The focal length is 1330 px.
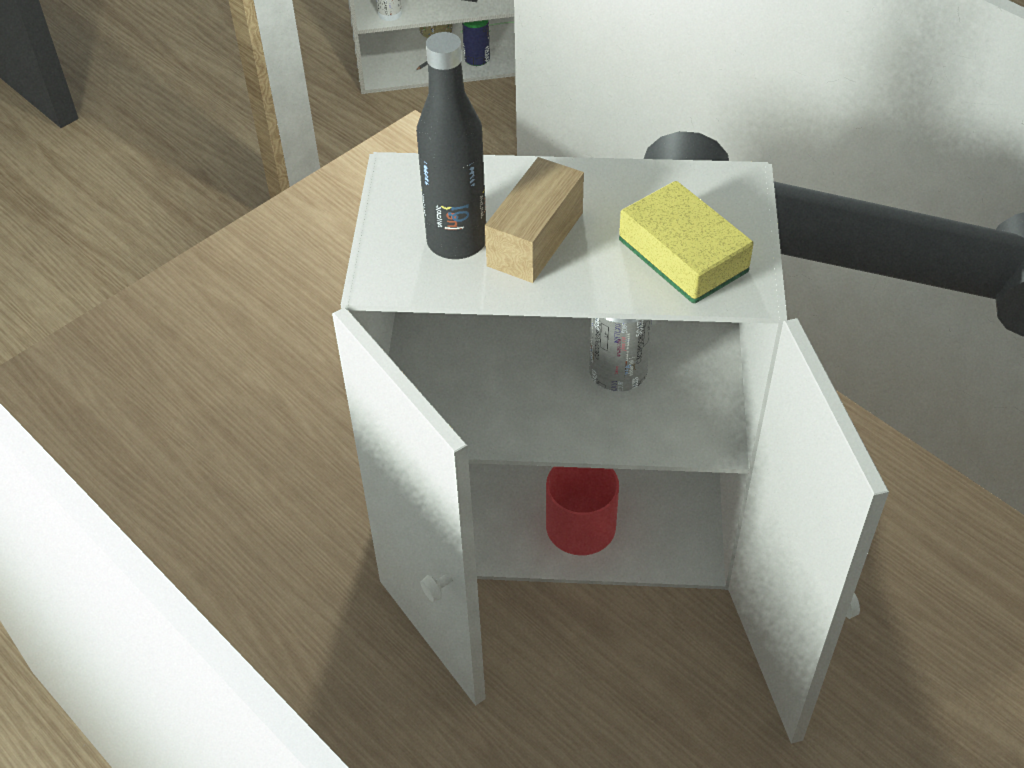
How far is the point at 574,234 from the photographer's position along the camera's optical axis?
4.329 ft

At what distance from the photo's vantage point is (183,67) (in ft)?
11.203

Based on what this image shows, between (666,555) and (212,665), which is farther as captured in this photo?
(666,555)

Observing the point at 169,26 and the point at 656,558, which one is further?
the point at 169,26

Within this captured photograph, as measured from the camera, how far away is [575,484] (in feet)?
5.480

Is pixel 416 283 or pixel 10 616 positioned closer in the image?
pixel 416 283

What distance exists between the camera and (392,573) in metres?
1.554

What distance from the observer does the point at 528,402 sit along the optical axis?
1.491 meters

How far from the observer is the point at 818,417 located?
120.3 centimetres

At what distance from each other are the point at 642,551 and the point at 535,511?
145mm

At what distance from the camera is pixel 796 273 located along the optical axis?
2.118 metres

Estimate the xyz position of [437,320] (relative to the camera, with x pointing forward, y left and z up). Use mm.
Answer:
(1572, 88, 75)

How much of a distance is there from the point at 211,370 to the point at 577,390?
1.984ft

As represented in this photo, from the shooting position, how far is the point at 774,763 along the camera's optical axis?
1.473 meters

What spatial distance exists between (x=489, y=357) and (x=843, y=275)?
0.747 metres

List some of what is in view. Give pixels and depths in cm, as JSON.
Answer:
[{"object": "bottle", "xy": [450, 156], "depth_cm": 120.0}, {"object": "block", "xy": [534, 219], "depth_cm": 125.5}]

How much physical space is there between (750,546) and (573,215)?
1.438ft

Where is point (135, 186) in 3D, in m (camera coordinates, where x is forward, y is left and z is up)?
(3.127, 0.882, 0.463)
